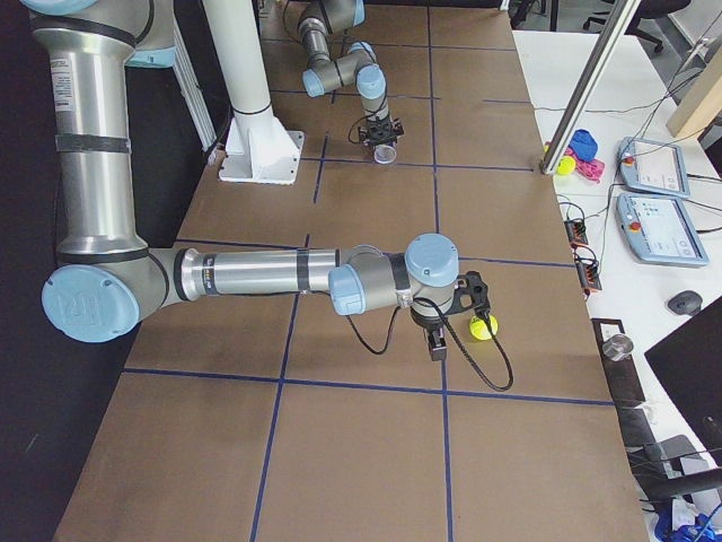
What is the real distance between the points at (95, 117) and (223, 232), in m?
0.756
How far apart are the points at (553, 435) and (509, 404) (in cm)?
11.0
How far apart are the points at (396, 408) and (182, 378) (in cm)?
52.9
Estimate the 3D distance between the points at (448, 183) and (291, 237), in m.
0.560
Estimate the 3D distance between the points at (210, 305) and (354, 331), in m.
0.405
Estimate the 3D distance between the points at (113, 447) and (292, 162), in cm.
97.5
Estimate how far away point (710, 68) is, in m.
1.542
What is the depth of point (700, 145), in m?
1.696
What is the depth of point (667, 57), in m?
3.461
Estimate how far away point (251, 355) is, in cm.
105.9
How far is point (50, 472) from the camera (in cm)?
95.8
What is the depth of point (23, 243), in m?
0.793
